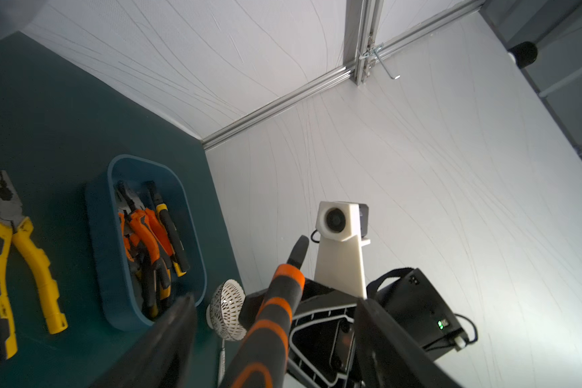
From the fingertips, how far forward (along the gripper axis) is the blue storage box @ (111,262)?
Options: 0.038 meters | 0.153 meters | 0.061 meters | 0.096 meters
0.153 meters
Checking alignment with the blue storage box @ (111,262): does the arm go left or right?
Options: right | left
left
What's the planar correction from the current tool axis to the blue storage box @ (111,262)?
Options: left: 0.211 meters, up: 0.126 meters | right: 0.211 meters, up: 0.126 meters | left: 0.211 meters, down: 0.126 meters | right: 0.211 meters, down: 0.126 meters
left: 0.211 meters, down: 0.126 meters
